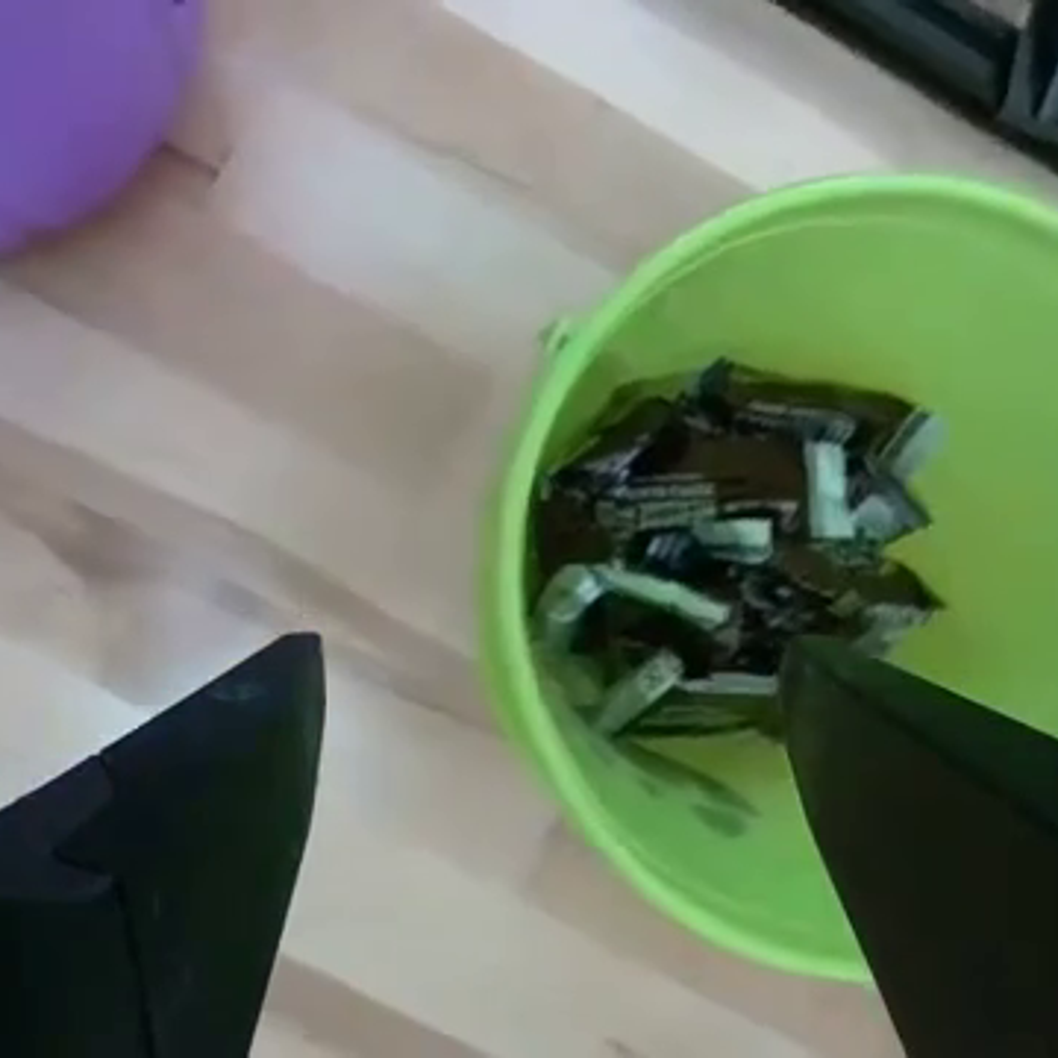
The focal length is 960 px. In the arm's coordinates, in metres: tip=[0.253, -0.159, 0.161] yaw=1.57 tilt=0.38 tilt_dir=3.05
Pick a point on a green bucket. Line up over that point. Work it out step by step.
Green bucket: pixel (903, 559)
Spot straight below the gripper: (535, 639)
Gap right in the picture: about 0.114 m
Gap up in the picture: about 0.013 m
Picture right, in the arm's axes = (cos(yaw), sin(yaw)) = (cos(1.57), sin(1.57)) = (0.001, 1.000)
Picture up, in the arm's axes = (-sin(yaw), cos(yaw)) = (-1.000, 0.001)
Move = gap right * picture right + gap up * picture up = 0.114 * (0.001, 1.000) + 0.013 * (-1.000, 0.001) = (-0.013, 0.114) m
New position = tip + move = (0.253, -0.159) + (-0.013, 0.114) = (0.240, -0.045) m
Length of the move = sqrt((-0.013)^2 + 0.114^2) = 0.115 m
Lined up before moving (within 0.02 m)? 0.115 >= 0.02, so no
